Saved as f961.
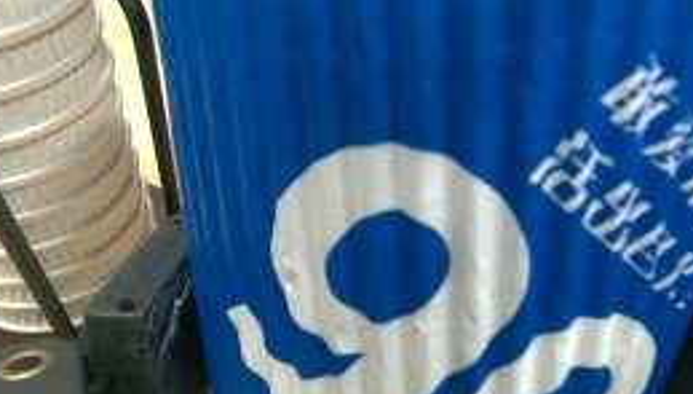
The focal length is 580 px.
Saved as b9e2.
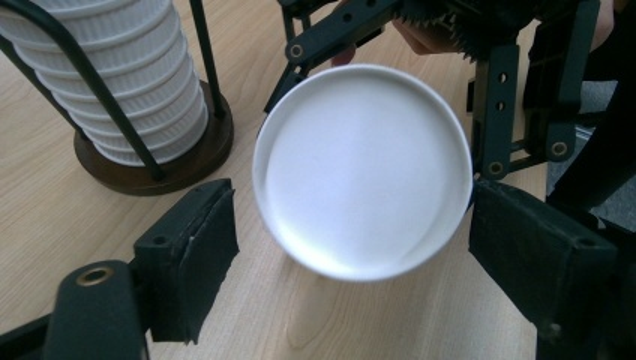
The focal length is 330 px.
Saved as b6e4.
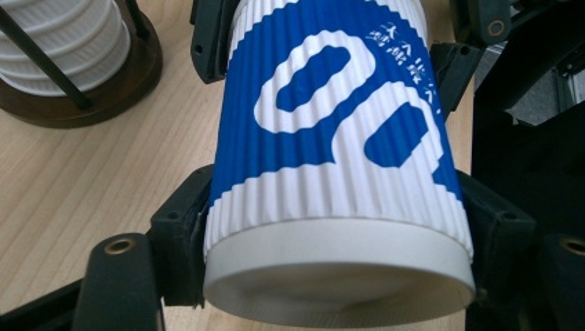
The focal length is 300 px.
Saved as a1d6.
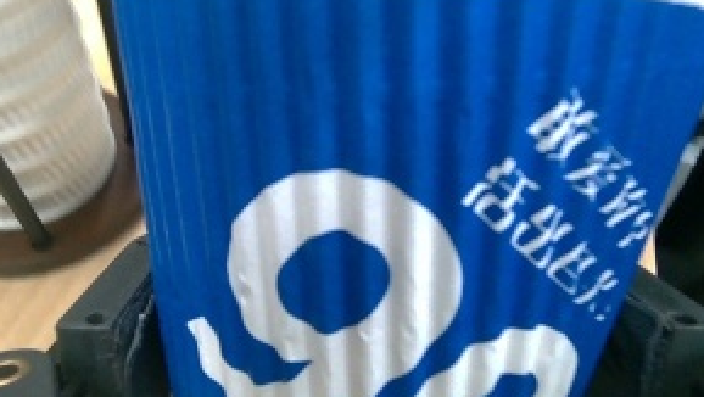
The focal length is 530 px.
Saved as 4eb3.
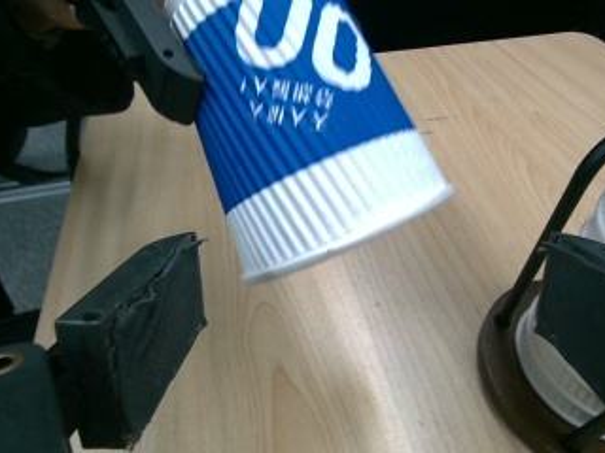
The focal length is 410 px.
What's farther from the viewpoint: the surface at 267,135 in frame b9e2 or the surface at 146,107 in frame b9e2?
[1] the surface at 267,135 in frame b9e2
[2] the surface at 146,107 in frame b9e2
2

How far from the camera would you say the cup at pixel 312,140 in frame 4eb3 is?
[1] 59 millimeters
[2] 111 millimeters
2

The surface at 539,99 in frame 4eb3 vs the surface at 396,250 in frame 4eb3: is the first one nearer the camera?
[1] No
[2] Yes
1

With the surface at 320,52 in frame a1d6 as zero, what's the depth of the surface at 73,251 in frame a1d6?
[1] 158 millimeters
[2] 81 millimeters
1

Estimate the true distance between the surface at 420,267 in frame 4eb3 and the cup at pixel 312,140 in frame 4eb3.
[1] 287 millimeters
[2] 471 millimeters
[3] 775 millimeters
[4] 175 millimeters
4

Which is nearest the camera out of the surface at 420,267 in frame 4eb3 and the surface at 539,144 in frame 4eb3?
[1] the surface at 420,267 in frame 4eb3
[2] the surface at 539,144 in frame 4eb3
1

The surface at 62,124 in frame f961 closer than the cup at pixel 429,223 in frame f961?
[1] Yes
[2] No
2

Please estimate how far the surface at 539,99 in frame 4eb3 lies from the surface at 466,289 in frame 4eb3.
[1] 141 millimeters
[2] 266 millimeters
2

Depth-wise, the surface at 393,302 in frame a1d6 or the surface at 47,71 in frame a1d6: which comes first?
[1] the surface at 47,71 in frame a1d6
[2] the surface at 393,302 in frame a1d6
2

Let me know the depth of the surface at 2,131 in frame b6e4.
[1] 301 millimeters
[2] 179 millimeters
2

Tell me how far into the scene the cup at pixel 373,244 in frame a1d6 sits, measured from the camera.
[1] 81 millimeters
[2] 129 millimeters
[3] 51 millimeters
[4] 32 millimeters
3

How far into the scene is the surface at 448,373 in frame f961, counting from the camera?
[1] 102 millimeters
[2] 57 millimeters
2

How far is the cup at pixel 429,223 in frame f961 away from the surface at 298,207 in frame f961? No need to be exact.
12 millimeters

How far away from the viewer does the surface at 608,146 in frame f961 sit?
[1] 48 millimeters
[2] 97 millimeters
1

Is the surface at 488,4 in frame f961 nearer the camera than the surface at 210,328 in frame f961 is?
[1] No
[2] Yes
2

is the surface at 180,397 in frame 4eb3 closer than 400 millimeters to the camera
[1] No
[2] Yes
2

